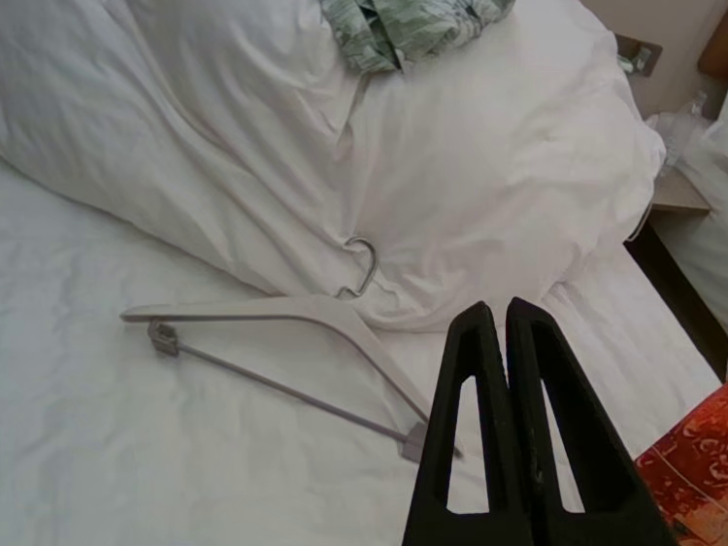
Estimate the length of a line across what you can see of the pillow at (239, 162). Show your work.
Actual size ≈ 104.8 cm
Endpoints: (7, 162), (662, 162)
Apparent size = 662 - 7 = 655 px
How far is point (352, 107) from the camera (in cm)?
77.8
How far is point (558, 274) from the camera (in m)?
1.004
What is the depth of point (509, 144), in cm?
86.1
